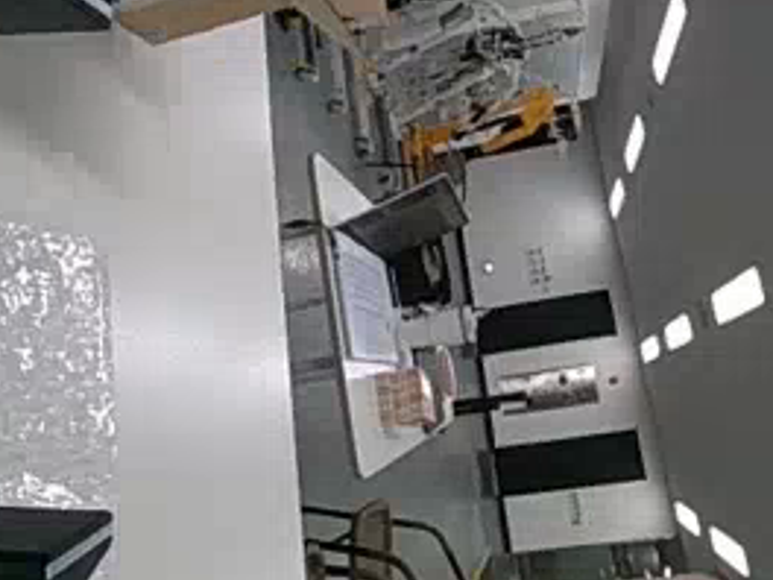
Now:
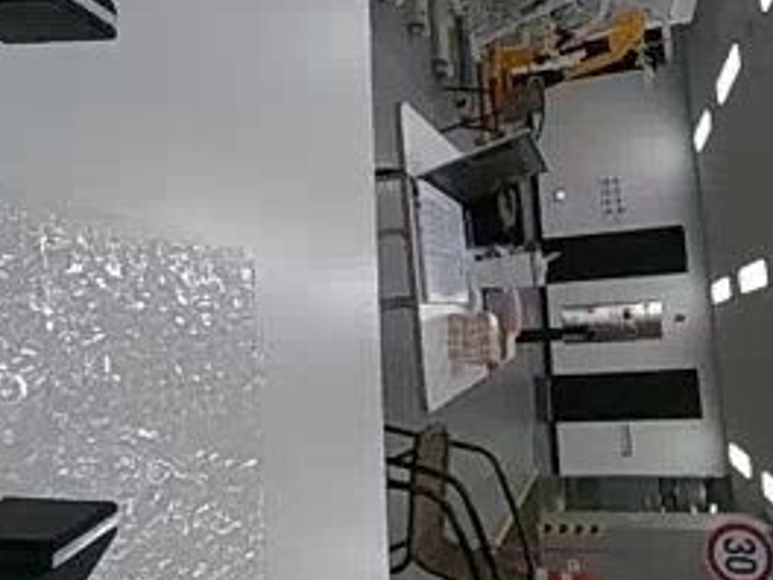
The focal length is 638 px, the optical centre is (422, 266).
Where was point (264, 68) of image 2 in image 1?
[132, 60]
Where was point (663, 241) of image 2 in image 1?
[590, 306]
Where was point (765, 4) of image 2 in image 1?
[660, 77]
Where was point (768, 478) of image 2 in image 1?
[716, 533]
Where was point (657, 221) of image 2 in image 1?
[583, 287]
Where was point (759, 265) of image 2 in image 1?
[683, 320]
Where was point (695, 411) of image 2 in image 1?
[639, 473]
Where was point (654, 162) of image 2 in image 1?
[574, 231]
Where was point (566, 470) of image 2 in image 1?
[517, 546]
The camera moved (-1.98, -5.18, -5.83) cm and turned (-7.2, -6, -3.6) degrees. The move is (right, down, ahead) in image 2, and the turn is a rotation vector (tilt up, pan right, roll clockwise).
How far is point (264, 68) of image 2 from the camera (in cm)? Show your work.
In image 1: (132, 60)
Lens distortion: small
Corrected for the turn = (132, 60) rotated by (7.2, 6, 3.6) degrees = (213, -38)
Parallax in y = -38 − 68 = -106 px
Pixels from centre = -38 − 266 = -304 px
Depth = (focal length × move down − pixels from centre × move ahead) ÷ parallax = (638 × (-5.18) − (-304) × (-5.83)) ÷ (-106) = (-3304.84 − 1772.32) ÷ (-106) = -5077.16 ÷ (-106) = 47.9 cm
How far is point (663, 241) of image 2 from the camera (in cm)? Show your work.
In image 1: (590, 306)
Lens distortion: small
Corrected for the turn = (590, 306) rotated by (7.2, 6, 3.6) degrees = (663, 239)
Parallax in y = 239 − 241 = -2 px, too small to triangulate
Depth ≈ 985.2 cm
